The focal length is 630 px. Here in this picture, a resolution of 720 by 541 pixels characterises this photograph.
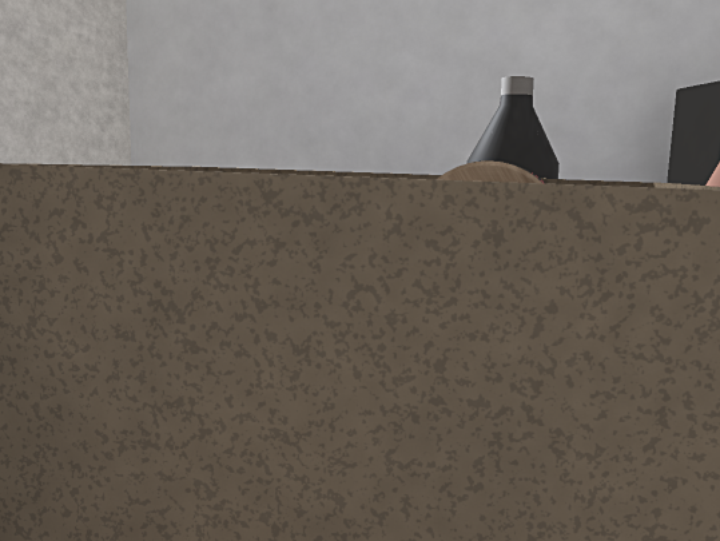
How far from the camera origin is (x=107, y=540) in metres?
0.26

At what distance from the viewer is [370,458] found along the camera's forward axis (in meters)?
0.23

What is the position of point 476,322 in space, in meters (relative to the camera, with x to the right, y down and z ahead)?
(0.039, 0.018, 0.211)

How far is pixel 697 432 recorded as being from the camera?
200 millimetres

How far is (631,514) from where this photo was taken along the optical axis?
0.685ft

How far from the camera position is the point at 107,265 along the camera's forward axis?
23.8 centimetres

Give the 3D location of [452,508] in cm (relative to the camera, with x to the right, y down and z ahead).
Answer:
(3.3, 8.4, 22.3)

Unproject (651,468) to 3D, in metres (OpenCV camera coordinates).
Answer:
(0.097, 0.066, 0.205)

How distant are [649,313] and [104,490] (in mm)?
214

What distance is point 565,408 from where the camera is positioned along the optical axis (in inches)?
8.20

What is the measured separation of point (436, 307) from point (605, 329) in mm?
56

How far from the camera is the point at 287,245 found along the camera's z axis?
22.1 cm

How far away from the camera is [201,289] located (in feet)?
0.76

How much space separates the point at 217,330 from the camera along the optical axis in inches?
9.15
